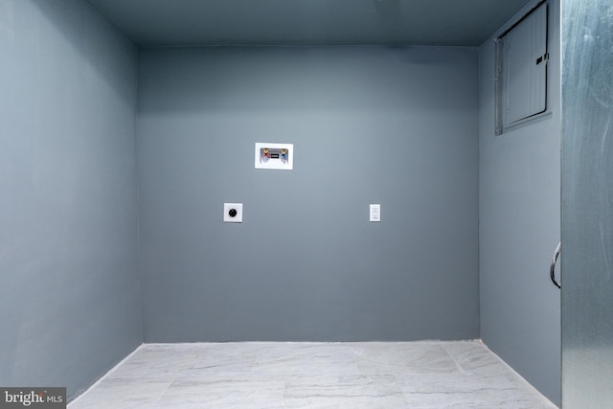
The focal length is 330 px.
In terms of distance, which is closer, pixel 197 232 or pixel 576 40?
pixel 576 40

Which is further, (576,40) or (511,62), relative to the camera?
(511,62)

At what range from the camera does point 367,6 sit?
1.96m

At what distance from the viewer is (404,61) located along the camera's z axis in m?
2.51

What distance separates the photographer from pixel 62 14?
176 cm

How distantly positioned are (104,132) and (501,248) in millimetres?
2723

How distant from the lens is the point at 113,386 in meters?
1.96

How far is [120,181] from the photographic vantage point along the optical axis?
228 cm

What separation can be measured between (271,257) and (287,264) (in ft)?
0.45

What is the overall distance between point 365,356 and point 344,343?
239 millimetres

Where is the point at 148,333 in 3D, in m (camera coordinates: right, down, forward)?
(-1.19, 0.98, 2.51)

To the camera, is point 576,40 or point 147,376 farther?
point 147,376

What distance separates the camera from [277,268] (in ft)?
8.26

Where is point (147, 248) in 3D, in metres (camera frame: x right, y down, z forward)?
(-1.20, 0.33, 2.51)

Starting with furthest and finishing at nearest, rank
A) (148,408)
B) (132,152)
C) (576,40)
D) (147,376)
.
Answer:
(132,152) > (147,376) > (148,408) > (576,40)

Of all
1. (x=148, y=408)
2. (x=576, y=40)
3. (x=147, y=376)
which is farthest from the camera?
(x=147, y=376)

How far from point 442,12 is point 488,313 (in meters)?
2.06

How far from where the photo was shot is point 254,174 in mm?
2502

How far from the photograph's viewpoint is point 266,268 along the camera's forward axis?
2516 millimetres

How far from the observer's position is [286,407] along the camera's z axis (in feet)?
5.72

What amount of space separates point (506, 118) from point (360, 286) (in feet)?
5.02

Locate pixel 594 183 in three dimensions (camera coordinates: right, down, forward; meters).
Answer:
(0.52, -0.04, 0.60)

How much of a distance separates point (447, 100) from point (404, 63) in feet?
1.40
